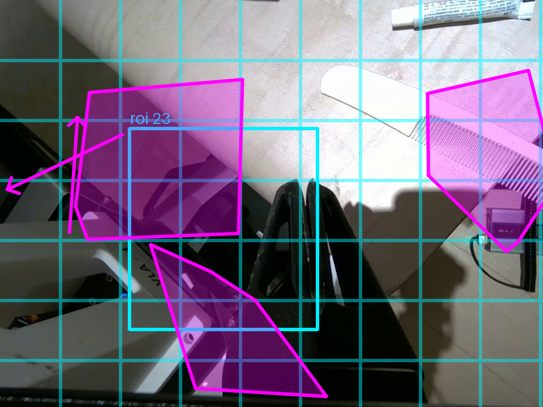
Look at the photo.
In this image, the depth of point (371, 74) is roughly 22.4 cm.
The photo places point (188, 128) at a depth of 28.2 cm.
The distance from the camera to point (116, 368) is 29.8 cm.
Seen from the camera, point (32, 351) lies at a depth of 22.4 cm.
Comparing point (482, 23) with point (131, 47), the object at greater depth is point (131, 47).
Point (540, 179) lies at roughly 19.4 cm from the camera.
